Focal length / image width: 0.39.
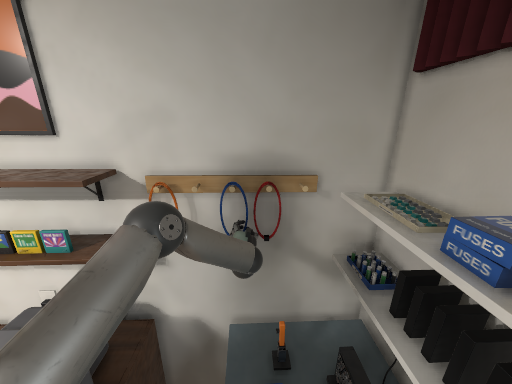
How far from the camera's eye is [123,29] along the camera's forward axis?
26.93 inches

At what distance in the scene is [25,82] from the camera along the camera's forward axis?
70.2 centimetres

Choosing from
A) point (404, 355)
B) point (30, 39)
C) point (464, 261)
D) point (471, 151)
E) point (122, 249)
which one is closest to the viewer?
point (122, 249)

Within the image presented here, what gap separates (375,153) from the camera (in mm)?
851

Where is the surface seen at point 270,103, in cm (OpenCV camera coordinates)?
(5.3, -32.3, 77.4)

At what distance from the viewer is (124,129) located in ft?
2.549

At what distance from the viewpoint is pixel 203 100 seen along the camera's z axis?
2.494ft

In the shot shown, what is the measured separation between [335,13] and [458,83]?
429mm

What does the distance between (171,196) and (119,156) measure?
239 millimetres

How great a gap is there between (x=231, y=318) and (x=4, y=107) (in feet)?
4.050

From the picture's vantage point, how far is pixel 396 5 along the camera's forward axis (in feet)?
2.298

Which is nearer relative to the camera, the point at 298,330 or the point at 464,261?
the point at 464,261

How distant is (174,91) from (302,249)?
0.825m

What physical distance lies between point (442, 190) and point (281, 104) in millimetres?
581

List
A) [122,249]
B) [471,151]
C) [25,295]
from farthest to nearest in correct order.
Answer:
[25,295] → [471,151] → [122,249]

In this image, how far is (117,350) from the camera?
0.891m

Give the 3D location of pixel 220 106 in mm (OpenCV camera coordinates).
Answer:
(-129, -310, 769)

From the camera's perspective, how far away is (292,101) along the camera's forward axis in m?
0.776

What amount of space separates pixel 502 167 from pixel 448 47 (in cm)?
35.2

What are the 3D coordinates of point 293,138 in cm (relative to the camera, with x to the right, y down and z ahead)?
(14.4, -20.6, 81.7)

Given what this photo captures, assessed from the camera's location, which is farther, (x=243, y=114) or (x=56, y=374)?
(x=243, y=114)

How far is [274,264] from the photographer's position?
991 mm

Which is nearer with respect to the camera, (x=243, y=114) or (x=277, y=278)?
(x=243, y=114)
